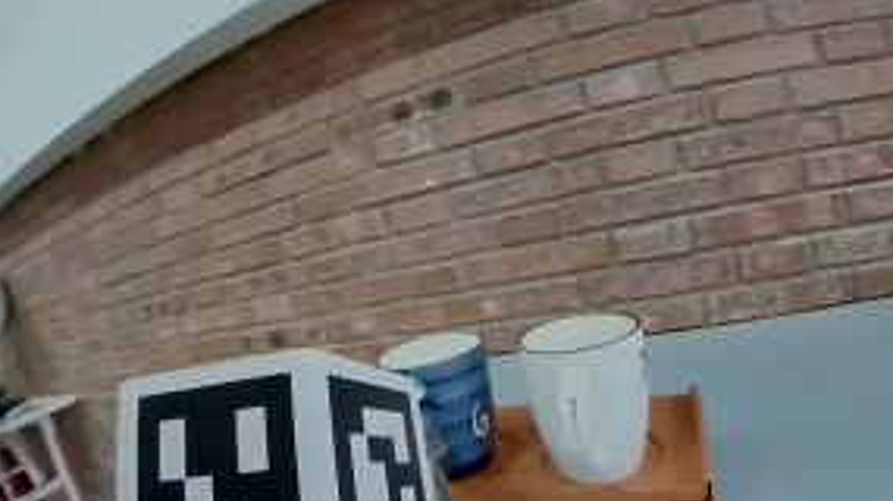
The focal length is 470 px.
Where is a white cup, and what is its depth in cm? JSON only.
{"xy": [584, 364], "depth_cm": 25.1}
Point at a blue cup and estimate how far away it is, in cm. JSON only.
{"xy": [446, 364], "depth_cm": 30.4}
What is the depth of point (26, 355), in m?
1.46
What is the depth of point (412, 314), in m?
0.83
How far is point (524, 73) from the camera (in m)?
0.67
